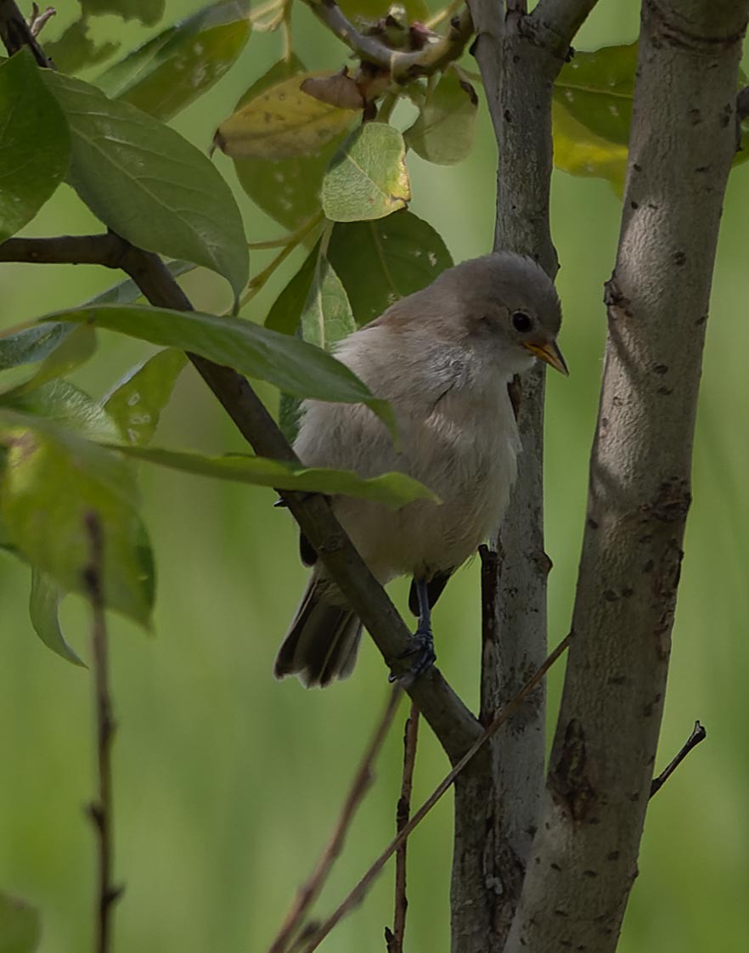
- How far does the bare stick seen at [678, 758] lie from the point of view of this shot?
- ~364 millimeters
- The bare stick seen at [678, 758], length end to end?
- ~18 millimeters
